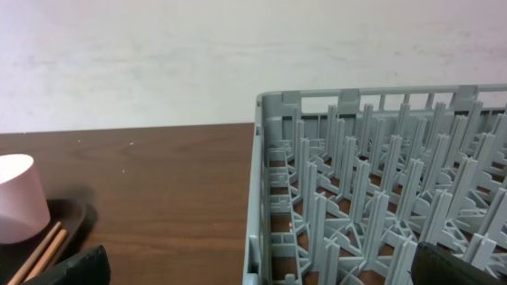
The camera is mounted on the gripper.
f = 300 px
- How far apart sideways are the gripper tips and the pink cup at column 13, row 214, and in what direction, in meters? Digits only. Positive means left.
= 0.273
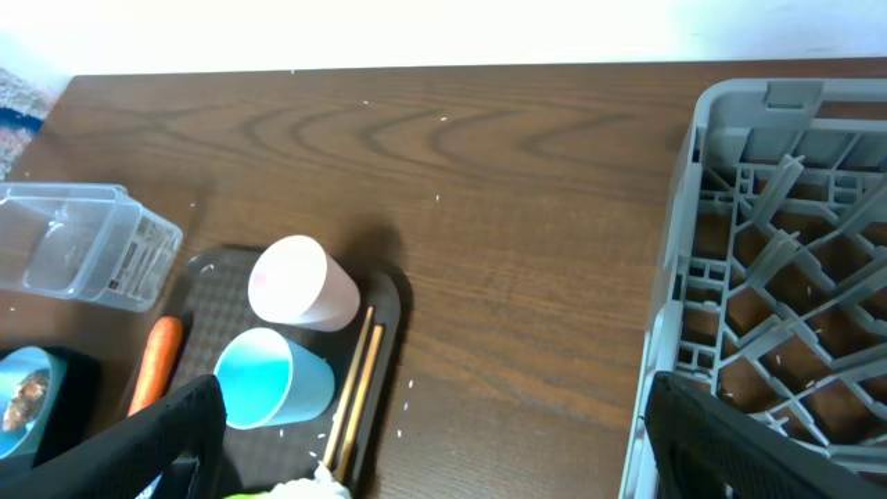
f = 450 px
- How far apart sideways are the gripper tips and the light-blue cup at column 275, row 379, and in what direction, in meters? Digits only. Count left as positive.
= 0.149
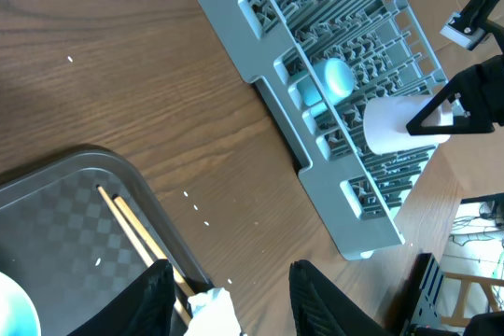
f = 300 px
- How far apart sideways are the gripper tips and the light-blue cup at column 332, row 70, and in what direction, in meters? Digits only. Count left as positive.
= -0.131
